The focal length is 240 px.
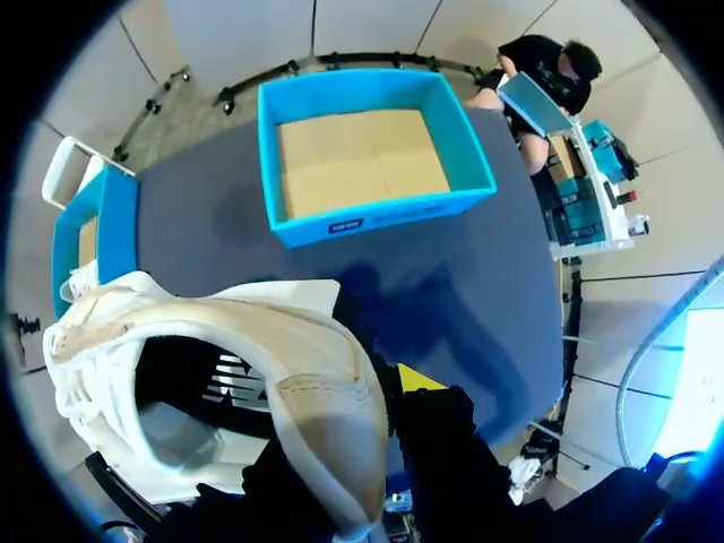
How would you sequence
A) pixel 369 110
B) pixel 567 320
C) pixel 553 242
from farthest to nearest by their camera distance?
1. pixel 567 320
2. pixel 553 242
3. pixel 369 110

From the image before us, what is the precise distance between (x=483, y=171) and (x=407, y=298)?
285 mm

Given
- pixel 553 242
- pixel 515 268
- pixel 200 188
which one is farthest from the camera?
pixel 553 242

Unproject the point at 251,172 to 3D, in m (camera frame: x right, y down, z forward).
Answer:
(-0.264, -0.222, 0.414)

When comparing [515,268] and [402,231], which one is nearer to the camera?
[402,231]

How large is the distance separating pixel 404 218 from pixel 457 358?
317 mm

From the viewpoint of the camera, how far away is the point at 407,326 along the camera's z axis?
46.4cm

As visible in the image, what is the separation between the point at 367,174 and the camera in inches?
17.99

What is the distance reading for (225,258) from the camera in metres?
0.399

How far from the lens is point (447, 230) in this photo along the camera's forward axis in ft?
1.613

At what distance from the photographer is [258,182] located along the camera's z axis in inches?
16.41

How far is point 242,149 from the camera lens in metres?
0.409

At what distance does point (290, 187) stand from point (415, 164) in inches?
10.73

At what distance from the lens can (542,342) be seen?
54.0 centimetres

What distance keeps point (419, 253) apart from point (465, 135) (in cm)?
26.3

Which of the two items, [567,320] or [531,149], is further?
[567,320]

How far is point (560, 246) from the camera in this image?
122.9 centimetres

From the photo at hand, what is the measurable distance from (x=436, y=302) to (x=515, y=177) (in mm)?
439

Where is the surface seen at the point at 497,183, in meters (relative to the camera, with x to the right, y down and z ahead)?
(0.313, -0.248, 0.532)

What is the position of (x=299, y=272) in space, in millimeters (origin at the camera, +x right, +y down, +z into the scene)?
(-146, -12, 428)

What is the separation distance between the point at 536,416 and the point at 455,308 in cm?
50.8

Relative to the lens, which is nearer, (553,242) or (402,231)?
(402,231)

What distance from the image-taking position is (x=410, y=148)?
479mm
